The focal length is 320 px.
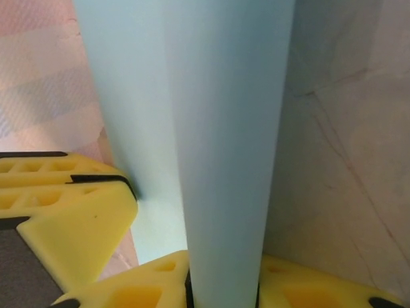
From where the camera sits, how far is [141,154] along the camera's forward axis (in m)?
0.111

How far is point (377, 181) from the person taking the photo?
0.053 meters

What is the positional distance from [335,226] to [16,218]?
90 millimetres

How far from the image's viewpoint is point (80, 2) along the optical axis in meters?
0.095

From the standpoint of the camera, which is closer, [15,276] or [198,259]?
[198,259]

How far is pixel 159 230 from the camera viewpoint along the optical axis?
0.430 ft

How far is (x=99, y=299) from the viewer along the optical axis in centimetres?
6.5

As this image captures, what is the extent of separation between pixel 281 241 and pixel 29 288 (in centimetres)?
8.0

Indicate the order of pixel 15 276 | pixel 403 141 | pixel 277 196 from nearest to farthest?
pixel 403 141, pixel 277 196, pixel 15 276

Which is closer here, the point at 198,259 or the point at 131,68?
the point at 198,259

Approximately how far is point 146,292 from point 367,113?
0.190ft

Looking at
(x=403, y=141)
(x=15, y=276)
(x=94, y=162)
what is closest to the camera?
(x=403, y=141)

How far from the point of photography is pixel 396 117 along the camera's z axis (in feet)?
0.152

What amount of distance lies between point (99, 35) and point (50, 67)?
52mm

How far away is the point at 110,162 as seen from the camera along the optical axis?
0.447 ft

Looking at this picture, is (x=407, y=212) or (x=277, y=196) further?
(x=277, y=196)

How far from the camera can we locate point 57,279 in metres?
0.101

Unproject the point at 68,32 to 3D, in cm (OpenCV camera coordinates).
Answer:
(-4.7, -4.2, 10.9)

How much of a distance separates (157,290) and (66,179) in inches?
2.81

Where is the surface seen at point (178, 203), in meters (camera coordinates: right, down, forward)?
(-0.009, 0.017, 0.108)

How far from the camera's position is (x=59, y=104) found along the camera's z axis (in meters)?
0.150

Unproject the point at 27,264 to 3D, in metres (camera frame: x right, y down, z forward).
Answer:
(-0.054, 0.033, 0.097)

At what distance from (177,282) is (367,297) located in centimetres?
3.9
